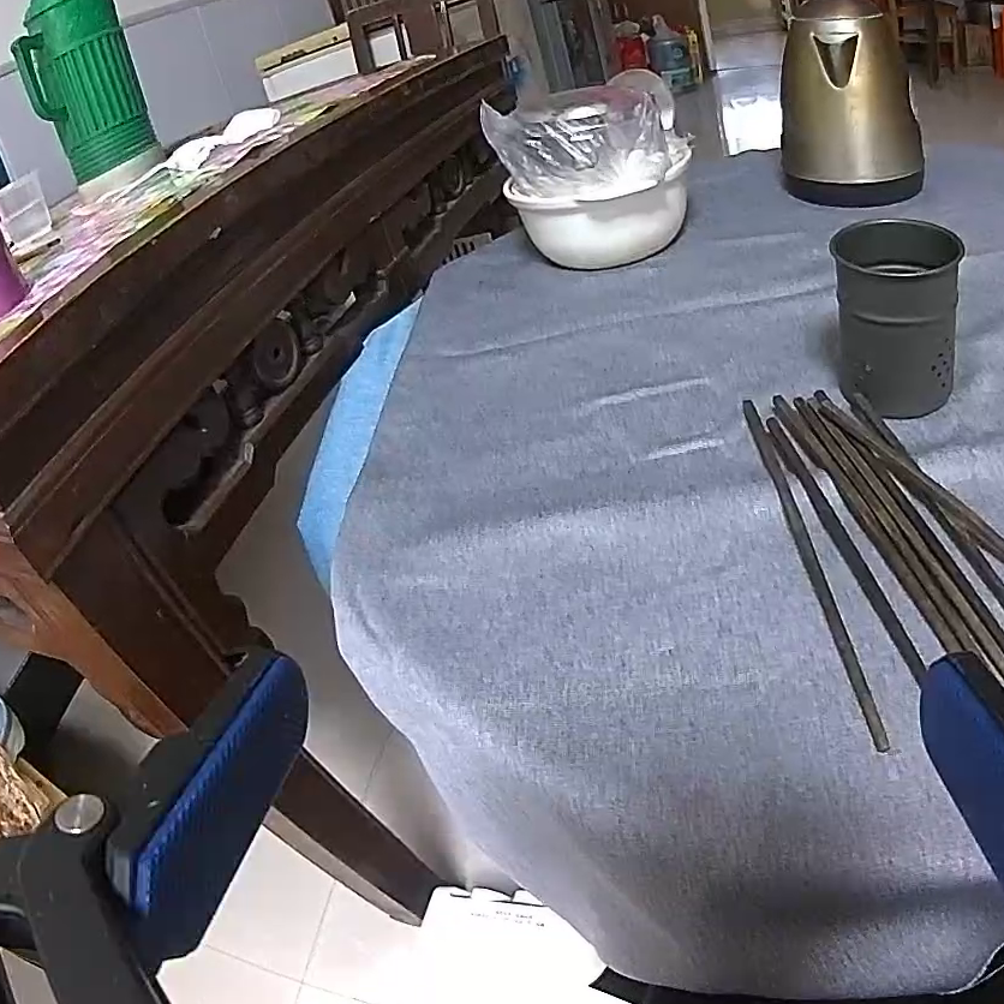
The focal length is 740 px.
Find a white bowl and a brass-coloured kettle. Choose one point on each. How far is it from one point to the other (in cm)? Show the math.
White bowl: pixel (605, 232), depth ≈ 70.0 cm
Brass-coloured kettle: pixel (852, 141), depth ≈ 70.3 cm
Difference across the image ≈ 28.4 cm
Depth difference = 70.3 - 70.0 = 0.3 cm
Distance = √(difference across the image² + depth difference²) = √(28.4² + 0.3²) = 28.4 cm
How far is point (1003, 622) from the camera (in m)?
0.304
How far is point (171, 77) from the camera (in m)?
1.541
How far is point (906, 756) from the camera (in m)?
0.270
